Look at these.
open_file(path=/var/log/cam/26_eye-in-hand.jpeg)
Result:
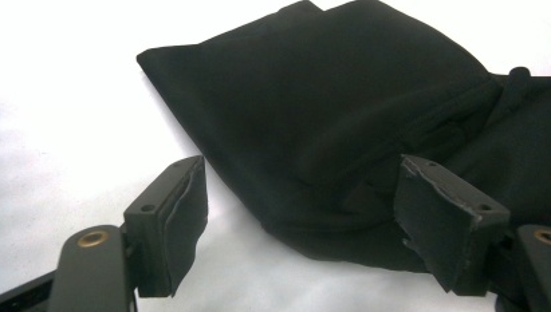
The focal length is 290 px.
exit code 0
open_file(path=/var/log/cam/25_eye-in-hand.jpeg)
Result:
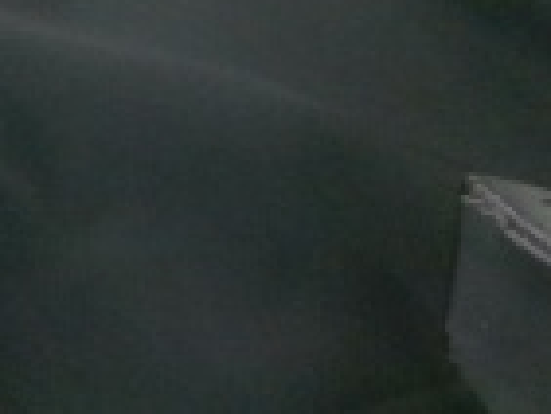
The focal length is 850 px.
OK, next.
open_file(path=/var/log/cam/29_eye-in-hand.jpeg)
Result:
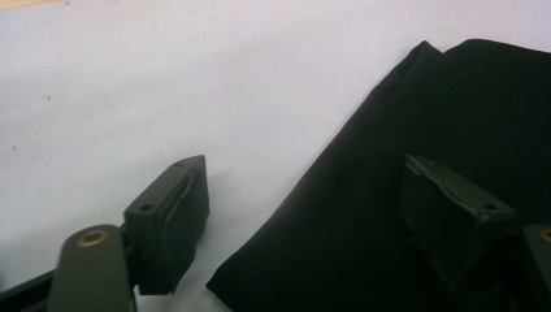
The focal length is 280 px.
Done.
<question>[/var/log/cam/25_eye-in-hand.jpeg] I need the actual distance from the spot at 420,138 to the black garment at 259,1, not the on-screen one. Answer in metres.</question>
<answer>They're about 0.042 m apart.</answer>
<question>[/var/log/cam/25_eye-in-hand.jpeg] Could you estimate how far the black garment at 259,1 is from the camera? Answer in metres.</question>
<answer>The depth is 0.163 m.</answer>
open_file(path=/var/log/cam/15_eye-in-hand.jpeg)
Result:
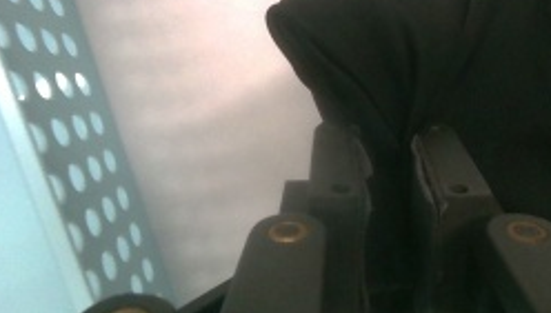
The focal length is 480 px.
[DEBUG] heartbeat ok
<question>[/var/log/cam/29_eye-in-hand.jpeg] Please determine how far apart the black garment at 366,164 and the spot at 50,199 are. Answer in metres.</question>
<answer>Roughly 0.116 m.</answer>
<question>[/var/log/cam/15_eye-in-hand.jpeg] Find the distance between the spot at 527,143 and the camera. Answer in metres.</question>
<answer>0.151 m from the camera.</answer>
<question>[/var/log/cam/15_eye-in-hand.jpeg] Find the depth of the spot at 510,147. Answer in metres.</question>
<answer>Around 0.149 m.</answer>
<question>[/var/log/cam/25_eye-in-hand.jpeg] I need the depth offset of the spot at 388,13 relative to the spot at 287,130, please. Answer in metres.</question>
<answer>I'd say 0.026 m.</answer>
